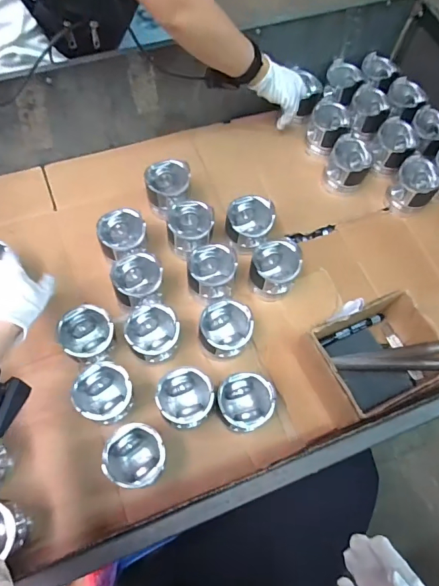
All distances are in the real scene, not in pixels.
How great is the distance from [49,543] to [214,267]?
49.1 cm

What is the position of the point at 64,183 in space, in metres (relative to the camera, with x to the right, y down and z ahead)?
(-0.310, -0.216, 0.821)

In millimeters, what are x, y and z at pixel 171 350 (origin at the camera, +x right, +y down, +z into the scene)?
(-76, 91, 632)

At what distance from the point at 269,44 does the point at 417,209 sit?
42.7 cm

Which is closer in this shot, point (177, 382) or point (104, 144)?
point (177, 382)

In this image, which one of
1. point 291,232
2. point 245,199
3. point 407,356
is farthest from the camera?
point 291,232

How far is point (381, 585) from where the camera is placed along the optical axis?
1.220 feet

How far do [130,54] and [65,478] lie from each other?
693 millimetres

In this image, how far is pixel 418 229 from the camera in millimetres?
828

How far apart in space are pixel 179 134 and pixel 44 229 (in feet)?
1.155

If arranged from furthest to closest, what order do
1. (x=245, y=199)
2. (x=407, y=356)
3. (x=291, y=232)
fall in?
1. (x=291, y=232)
2. (x=245, y=199)
3. (x=407, y=356)

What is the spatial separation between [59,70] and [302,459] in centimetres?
70.1

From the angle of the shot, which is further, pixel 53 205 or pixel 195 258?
pixel 53 205

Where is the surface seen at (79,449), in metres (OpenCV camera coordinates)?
(-0.219, 0.244, 0.612)

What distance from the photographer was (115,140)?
0.853 metres

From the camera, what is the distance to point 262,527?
50.5 cm

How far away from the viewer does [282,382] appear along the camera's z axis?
0.661 m

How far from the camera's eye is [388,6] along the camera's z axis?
32.51 inches

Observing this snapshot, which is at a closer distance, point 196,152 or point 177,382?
point 177,382

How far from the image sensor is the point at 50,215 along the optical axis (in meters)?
0.779

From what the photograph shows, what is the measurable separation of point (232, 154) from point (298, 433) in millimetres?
579

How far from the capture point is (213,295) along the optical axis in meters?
0.692

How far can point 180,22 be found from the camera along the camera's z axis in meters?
0.618
